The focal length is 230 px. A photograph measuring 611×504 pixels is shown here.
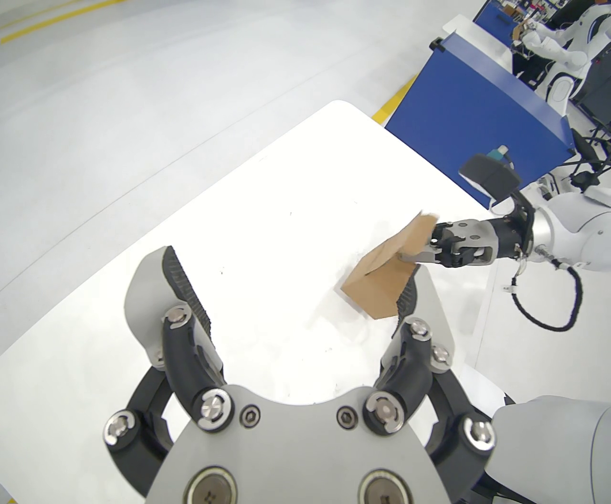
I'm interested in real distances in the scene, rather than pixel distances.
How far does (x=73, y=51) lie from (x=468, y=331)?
8.609 ft

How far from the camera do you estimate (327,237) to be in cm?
46.0

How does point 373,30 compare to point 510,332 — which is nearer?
point 510,332

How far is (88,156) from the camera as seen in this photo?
112.1cm

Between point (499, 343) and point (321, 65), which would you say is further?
point (321, 65)

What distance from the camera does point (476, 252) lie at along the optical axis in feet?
0.960

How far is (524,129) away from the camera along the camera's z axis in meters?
0.744

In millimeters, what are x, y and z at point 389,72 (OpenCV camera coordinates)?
(930, -1871, 2208)

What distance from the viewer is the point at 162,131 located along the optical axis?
4.233 ft

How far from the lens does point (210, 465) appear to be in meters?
0.050

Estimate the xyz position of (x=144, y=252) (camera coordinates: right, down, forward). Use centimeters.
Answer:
(-24.8, -0.8, 36.5)

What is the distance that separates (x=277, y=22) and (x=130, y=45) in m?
1.373

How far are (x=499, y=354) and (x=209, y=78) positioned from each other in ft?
8.487

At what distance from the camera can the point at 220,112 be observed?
145.5 centimetres

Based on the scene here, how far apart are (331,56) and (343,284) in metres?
2.561

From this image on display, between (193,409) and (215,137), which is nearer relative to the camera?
(193,409)

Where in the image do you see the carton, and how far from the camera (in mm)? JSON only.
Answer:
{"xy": [387, 278], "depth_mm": 340}

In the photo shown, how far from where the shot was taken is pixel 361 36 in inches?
93.27
